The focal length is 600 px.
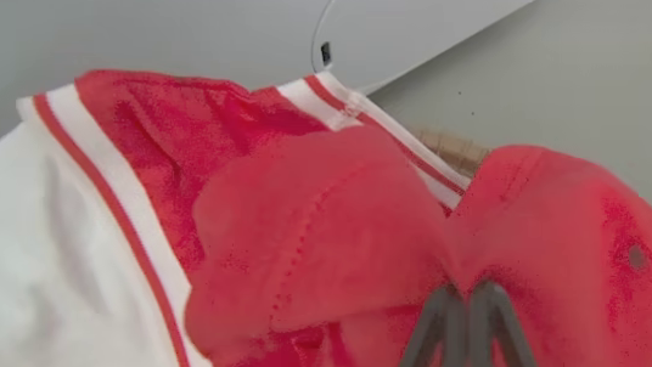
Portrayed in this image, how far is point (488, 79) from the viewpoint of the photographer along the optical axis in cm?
40.6

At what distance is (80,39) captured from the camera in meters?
0.241

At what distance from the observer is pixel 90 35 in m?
0.242

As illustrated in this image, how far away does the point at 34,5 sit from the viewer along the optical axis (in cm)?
22.2

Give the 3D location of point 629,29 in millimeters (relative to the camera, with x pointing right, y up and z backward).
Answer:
(212, 113, -410)

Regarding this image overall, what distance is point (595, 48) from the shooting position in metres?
0.408

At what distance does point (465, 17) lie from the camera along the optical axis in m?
0.359

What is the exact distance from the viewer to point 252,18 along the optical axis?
275 millimetres

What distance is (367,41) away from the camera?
33.1cm

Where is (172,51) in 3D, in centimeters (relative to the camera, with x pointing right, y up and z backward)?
(-5.8, 5.1, -26.8)

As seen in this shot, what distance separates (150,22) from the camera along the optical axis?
25.0 centimetres
